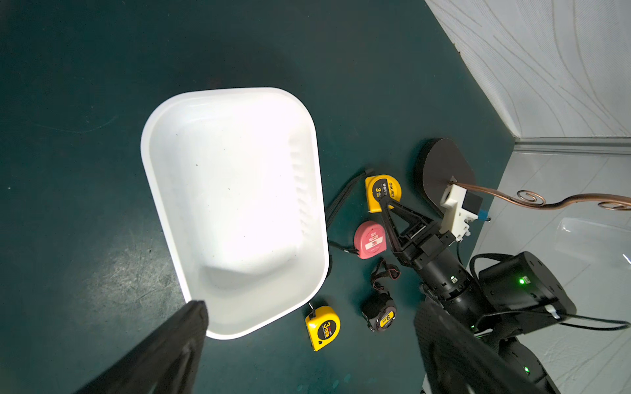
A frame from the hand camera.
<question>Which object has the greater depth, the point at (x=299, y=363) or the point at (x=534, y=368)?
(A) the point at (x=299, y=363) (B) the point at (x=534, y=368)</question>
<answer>A</answer>
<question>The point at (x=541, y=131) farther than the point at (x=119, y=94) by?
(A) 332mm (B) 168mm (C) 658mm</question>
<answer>A</answer>
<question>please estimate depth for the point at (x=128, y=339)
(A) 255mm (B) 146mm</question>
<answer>A</answer>
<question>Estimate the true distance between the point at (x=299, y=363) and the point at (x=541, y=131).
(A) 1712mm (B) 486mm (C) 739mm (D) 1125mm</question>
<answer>C</answer>
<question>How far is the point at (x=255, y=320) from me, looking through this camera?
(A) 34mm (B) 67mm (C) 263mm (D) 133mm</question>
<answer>C</answer>
